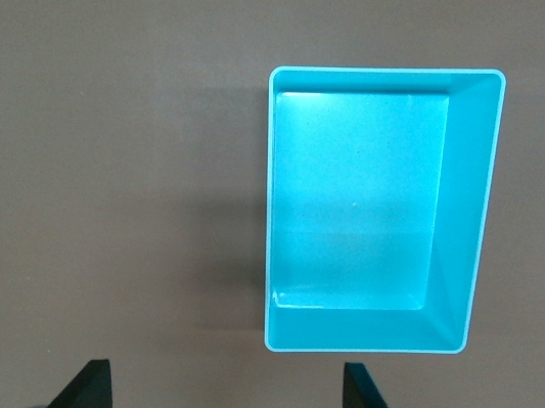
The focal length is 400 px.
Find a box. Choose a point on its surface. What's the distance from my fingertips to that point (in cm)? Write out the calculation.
Where the fingertips would meet: at (231, 372), depth ≈ 16.4 cm
Box: at (464, 208), depth ≈ 46.2 cm
Ahead = object depth − fingertip depth = 46.2 − 16.4 = 29.8 cm
Right of the fingertips ≈ 25.4 cm
Down from the fingertips ≈ -8.4 cm
Straight-line distance = √(ahead² + right² + down²) = √(29.8² + 25.4² + (-8.4)²) = 40.0 cm
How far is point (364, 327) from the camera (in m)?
0.512
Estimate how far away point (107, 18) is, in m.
0.478
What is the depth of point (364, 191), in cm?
52.4
